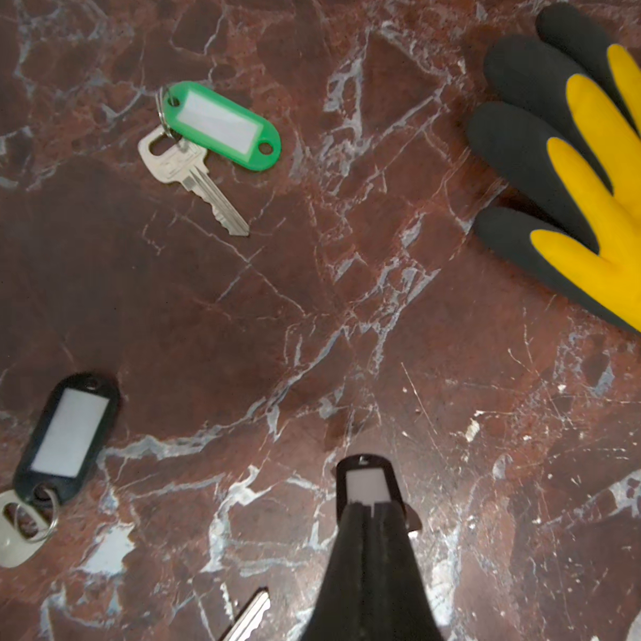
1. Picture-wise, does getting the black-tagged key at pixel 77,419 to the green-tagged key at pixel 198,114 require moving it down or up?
up
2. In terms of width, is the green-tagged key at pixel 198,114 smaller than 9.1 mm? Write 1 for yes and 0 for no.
0
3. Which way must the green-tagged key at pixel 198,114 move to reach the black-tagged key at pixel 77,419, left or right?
left
